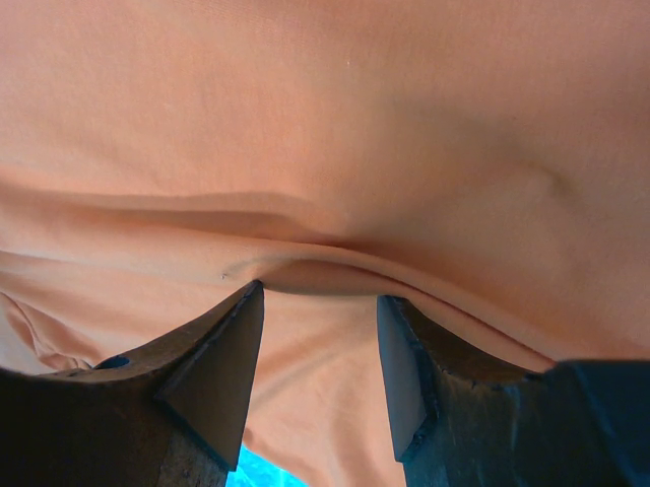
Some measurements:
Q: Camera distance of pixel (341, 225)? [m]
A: Roughly 0.137 metres.
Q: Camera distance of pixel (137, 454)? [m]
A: Roughly 0.061 metres.
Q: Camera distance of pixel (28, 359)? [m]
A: Roughly 0.283 metres.
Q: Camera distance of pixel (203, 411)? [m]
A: Roughly 0.083 metres.
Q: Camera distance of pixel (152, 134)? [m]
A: Roughly 0.151 metres.
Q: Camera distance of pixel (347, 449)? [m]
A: Roughly 0.211 metres.
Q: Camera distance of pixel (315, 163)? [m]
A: Roughly 0.131 metres from the viewpoint.
